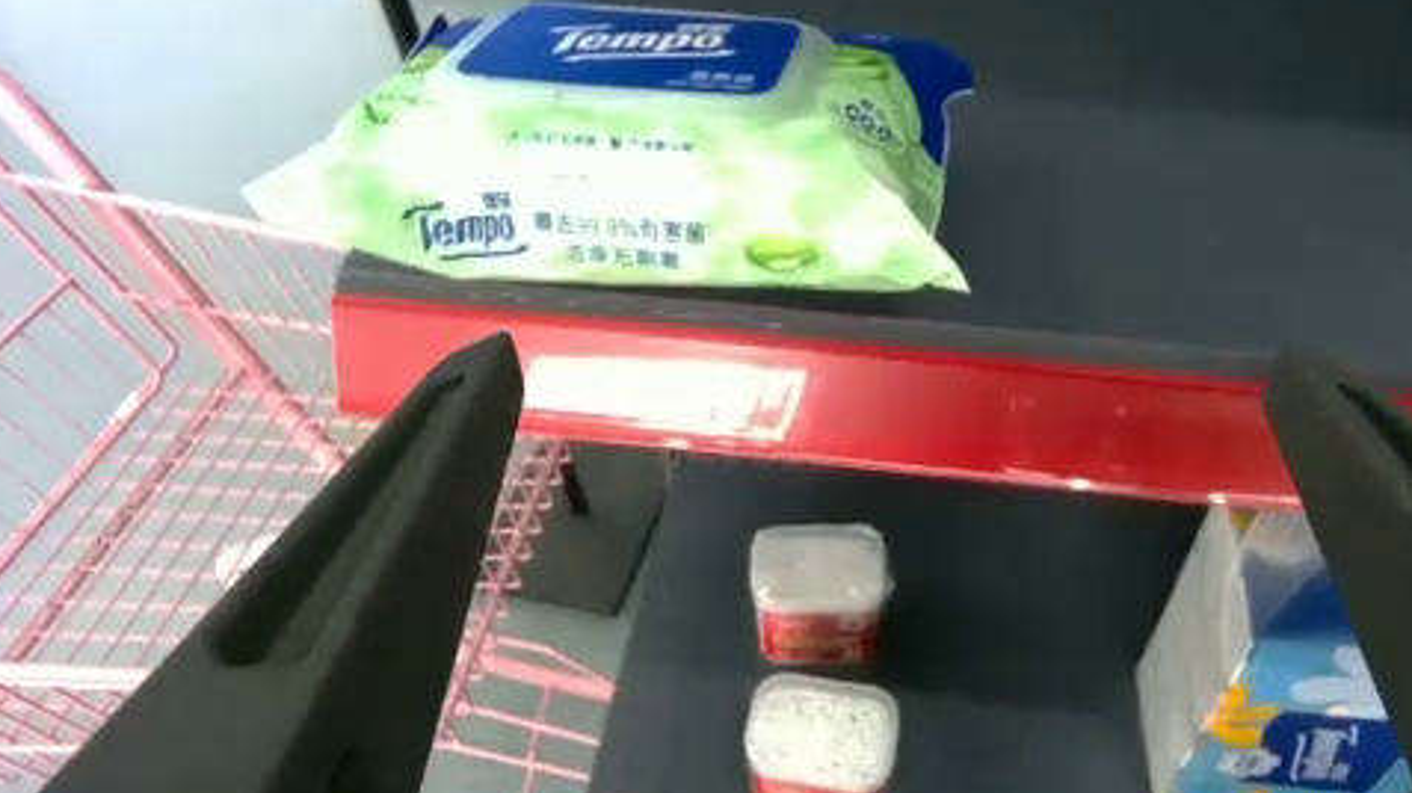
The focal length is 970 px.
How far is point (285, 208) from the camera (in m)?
0.283
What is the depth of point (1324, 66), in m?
0.416
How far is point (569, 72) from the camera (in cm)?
27.9
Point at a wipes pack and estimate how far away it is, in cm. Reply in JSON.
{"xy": [596, 146], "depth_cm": 27.2}
